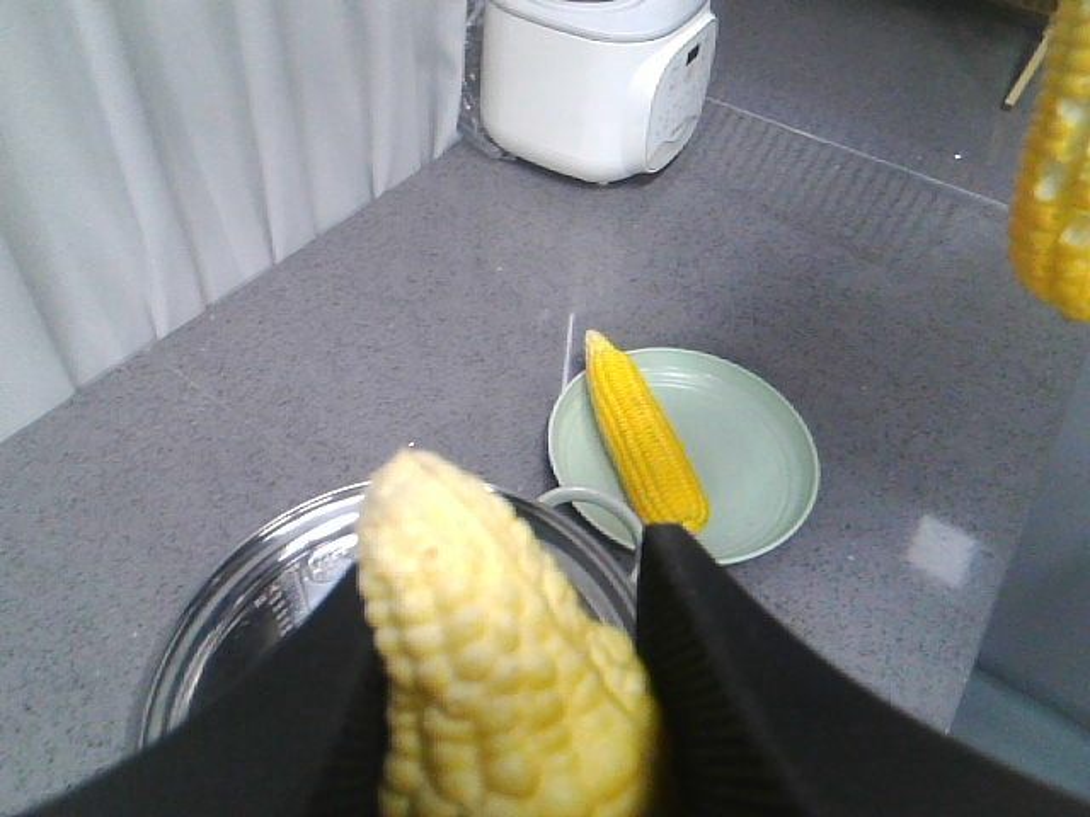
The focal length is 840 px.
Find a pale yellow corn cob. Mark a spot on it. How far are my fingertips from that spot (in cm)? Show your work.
Where the fingertips would meet: pixel (528, 580), depth ≈ 12.0 cm
Pale yellow corn cob: pixel (653, 467), depth ≈ 57.7 cm
Forward = object depth − fingertip depth = 57.7 − 12.0 = 45.7 cm
Right of the fingertips ≈ 8.7 cm
Down from the fingertips ≈ 3.6 cm
Distance = √(forward² + right² + down²) = √(45.7² + 8.7² + 3.6²) = 46.7 cm
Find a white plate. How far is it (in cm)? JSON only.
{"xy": [746, 441], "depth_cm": 64.8}
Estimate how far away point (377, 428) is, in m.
0.651
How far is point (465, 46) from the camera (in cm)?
84.4
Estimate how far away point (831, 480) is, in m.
0.641
